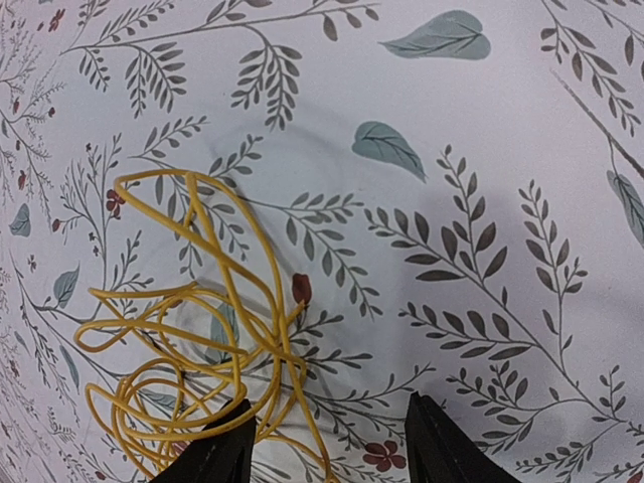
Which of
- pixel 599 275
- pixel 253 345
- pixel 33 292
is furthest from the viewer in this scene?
pixel 33 292

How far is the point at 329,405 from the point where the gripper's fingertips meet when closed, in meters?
0.008

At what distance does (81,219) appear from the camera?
0.420ft

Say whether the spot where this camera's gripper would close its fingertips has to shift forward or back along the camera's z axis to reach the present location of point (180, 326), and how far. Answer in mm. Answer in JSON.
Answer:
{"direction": "forward", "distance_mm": 22}

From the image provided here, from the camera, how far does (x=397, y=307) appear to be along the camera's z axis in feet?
0.31

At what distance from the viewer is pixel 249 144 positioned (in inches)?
4.08

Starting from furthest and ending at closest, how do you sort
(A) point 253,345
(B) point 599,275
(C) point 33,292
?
1. (C) point 33,292
2. (A) point 253,345
3. (B) point 599,275

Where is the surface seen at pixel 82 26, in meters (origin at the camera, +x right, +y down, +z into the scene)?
(-0.129, -0.113, 0.127)

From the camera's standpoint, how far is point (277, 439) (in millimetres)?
106

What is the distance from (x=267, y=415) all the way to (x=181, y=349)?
40mm

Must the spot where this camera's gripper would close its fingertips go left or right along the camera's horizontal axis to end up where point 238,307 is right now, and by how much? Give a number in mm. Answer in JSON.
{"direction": "left", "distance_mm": 26}

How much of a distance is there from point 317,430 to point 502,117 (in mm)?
110

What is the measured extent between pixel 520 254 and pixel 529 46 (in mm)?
62

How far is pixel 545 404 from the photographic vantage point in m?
0.08

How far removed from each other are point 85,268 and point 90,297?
0.01 meters

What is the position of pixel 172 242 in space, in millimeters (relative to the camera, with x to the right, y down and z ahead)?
(-53, 1, 113)

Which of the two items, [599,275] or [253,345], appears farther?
[253,345]

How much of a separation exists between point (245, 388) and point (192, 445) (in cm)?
3.0

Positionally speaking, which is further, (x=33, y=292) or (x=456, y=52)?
(x=33, y=292)

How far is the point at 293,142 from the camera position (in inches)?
3.93

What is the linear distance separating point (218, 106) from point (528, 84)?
98 millimetres

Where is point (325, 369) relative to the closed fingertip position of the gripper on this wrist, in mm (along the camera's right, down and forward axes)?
(-1, -12, 8)

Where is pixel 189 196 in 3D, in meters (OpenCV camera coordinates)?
(-0.041, -0.013, 0.100)

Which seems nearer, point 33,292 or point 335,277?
point 335,277

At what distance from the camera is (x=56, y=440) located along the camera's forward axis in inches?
6.16

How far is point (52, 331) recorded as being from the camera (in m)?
0.14

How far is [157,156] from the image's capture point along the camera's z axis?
11.4 cm
